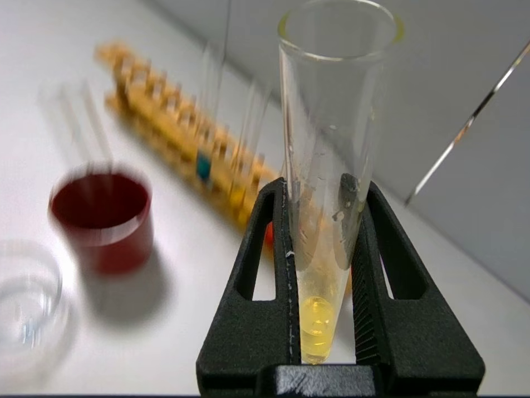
[request] How long is the red cup, as best you can tell? Measure in cm.
[reply] 10.5 cm.
[request] Compute the depth of the red cup in camera coordinates. Measure in cm.
[reply] 35.1 cm.
